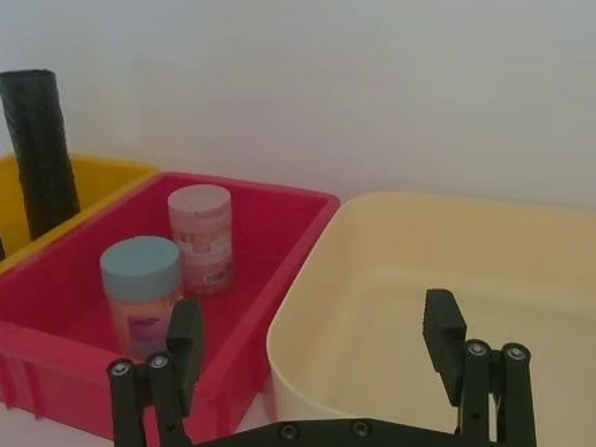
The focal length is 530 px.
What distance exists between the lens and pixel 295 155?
507 millimetres

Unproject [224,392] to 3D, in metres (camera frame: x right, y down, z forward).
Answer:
(-0.038, 0.087, 0.276)

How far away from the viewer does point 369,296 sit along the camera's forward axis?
43.1 centimetres

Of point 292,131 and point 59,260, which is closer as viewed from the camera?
point 59,260

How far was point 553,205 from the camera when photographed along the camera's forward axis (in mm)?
441

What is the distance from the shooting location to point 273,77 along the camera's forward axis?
47.9cm

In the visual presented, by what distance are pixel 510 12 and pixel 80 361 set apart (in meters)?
0.363

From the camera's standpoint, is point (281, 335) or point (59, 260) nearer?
point (281, 335)

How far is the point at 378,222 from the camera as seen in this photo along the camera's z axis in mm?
441

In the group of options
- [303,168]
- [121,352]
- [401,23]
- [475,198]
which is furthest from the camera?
[303,168]

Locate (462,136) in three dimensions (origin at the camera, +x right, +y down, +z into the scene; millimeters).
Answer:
(137, -72, 438)

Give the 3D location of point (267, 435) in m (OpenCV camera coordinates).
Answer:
(-0.007, 0.045, 0.115)

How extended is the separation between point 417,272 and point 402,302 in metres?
0.037

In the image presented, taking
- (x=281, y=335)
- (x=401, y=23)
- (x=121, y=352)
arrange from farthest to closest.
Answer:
(x=401, y=23) → (x=121, y=352) → (x=281, y=335)

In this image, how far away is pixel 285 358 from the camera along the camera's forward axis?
0.302 meters

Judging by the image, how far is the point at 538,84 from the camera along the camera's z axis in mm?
394

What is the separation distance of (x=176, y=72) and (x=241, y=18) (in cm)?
9.1

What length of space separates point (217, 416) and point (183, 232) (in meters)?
0.162

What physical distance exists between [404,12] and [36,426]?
15.02 inches

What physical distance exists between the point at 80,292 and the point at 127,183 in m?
0.143

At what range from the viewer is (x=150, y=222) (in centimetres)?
47.2

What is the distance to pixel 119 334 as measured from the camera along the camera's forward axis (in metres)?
0.343

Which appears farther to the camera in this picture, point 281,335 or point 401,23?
point 401,23
